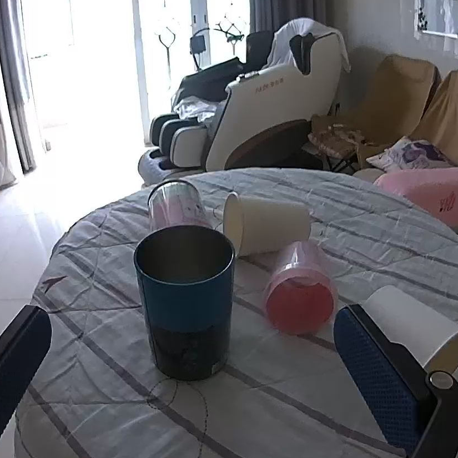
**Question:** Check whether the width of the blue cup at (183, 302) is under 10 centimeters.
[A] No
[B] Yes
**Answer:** B

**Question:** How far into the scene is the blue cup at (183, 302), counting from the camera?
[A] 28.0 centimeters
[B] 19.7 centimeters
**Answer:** B

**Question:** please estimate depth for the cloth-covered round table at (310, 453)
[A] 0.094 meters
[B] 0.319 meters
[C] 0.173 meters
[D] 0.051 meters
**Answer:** C

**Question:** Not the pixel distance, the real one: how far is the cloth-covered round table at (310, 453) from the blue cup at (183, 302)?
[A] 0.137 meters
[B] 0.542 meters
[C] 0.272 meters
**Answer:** A

